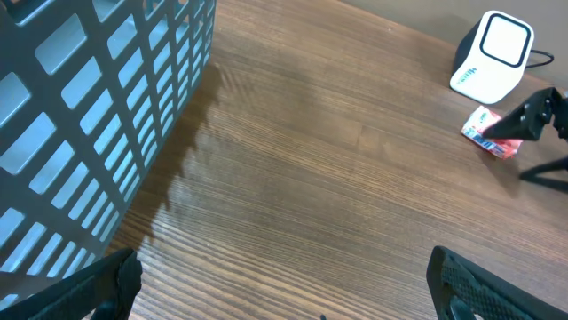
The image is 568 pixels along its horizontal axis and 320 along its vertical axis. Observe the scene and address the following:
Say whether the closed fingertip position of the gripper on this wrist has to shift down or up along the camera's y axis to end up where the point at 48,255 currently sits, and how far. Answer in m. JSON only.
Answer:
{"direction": "down", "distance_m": 0.019}

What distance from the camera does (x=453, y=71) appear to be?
0.495m

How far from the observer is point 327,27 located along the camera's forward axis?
1.663ft

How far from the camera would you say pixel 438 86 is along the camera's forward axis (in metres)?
0.488

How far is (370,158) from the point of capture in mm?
385

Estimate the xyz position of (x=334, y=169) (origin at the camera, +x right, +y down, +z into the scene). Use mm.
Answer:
(63, 11, 366)

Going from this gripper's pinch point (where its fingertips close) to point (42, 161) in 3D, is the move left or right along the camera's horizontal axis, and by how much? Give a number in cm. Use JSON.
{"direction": "left", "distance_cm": 10.6}

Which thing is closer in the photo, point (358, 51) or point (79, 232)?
point (79, 232)

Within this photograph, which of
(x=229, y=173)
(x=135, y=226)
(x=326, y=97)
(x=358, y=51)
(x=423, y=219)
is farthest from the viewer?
(x=358, y=51)

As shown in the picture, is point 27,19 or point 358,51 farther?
point 358,51

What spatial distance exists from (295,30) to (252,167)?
272 millimetres

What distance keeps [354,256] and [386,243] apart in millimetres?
45

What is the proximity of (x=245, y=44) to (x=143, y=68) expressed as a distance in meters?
0.285

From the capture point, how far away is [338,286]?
0.298m

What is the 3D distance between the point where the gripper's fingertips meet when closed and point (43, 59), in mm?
116

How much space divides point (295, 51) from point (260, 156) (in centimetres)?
20.4

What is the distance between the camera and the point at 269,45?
45.3 cm

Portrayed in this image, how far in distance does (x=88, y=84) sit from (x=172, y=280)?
0.201 meters

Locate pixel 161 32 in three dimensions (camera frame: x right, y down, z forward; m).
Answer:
(-0.084, -0.087, 0.195)

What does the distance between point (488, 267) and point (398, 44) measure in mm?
389

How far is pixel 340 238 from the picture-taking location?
324 mm

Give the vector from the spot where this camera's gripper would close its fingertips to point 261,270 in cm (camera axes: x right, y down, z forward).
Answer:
(-2.2, 7.7, 19.5)

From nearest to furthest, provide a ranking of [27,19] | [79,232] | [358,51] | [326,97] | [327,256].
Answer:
[27,19]
[79,232]
[327,256]
[326,97]
[358,51]

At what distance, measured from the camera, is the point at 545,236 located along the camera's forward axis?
380mm

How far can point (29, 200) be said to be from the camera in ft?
0.417

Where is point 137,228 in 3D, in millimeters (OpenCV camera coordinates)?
(-148, 68, 286)

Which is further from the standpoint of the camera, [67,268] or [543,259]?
[543,259]
